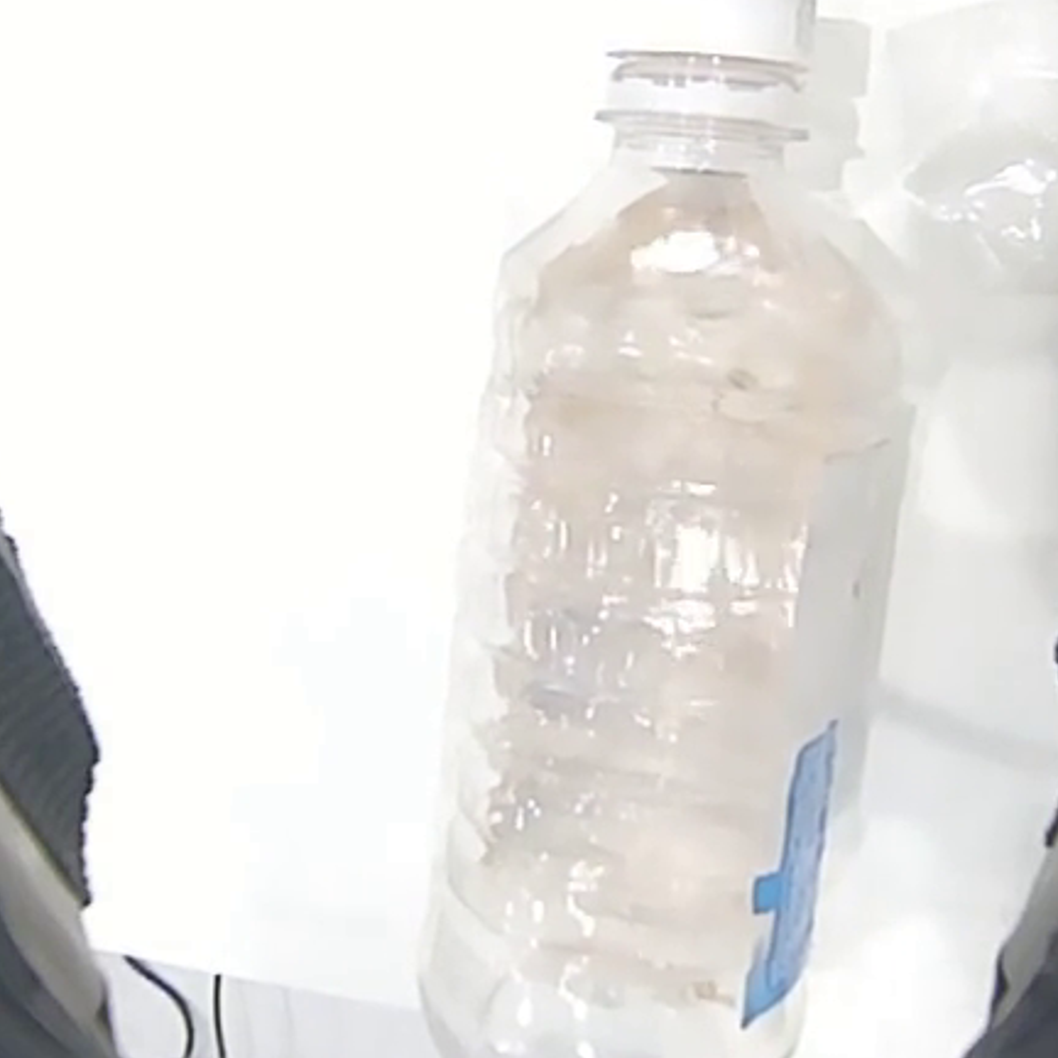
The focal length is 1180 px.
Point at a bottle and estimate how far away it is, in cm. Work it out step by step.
Position in the image: (686, 476)
Endpoints: (467, 536), (880, 588)
Size in pixels = sqrt((880 - 467)**2 + (588 - 536)**2) = 416 px
Physical size ~ 7.6 cm
Distance from the camera = focal length * physical size / size in pixels = 1180 * 7.6 / 416 = 21.6 cm
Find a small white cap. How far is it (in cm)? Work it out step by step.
Position in the image: (709, 11)
Endpoints: (617, 6), (814, 27)
Size in pixels = sqrt((814 - 617)**2 + (27 - 6)**2) = 198 px
Physical size ~ 3.3 cm
Distance from the camera = focal length * physical size / size in pixels = 1180 * 3.3 / 198 = 19.7 cm
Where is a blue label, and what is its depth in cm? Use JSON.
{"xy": [806, 792], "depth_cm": 20.8}
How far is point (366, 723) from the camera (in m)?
0.249
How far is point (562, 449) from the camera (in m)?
0.212
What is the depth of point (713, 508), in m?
0.206
